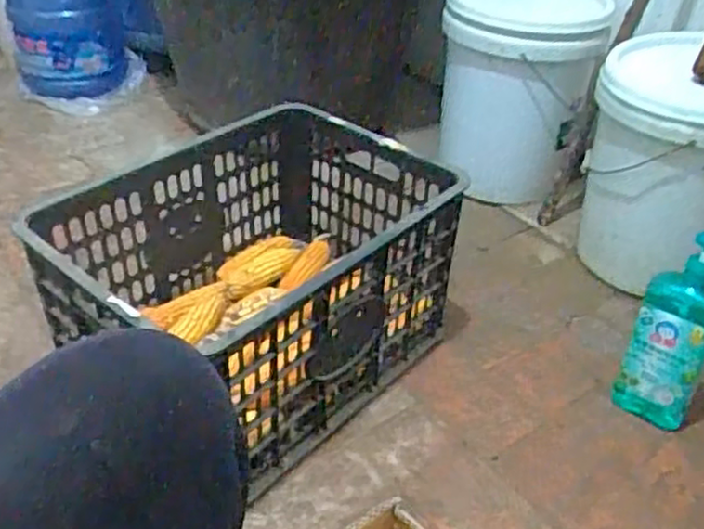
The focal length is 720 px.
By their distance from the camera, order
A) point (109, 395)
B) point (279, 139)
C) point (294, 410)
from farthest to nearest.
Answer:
1. point (279, 139)
2. point (294, 410)
3. point (109, 395)

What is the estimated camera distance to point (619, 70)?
1.351 metres

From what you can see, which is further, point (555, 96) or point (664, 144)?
point (555, 96)

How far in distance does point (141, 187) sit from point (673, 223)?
891 mm

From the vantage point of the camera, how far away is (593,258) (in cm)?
138.4

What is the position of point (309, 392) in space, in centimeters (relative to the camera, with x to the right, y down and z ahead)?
(-5.3, 16.1, 90.9)

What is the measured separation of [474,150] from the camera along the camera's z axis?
1.560m

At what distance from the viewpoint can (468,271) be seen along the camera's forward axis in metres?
1.354

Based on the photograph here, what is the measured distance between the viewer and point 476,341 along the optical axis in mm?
1169

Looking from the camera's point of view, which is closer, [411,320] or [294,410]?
[294,410]

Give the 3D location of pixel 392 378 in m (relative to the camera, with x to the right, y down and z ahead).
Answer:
(0.060, 0.169, 1.068)

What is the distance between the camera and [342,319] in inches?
35.12

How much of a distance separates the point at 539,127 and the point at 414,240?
0.723 m

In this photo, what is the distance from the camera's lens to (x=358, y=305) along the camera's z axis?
2.984ft

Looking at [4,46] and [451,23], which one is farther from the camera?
[4,46]

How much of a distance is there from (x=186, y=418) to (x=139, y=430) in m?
0.023

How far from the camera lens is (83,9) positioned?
6.000ft

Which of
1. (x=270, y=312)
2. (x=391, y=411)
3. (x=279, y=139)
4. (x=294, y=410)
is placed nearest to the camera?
(x=270, y=312)

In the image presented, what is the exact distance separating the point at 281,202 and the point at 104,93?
944mm

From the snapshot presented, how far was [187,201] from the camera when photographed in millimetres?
1084

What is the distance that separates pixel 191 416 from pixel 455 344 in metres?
0.830

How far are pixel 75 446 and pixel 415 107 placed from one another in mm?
1975

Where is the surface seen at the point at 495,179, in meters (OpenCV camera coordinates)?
(0.314, -0.186, 1.572)
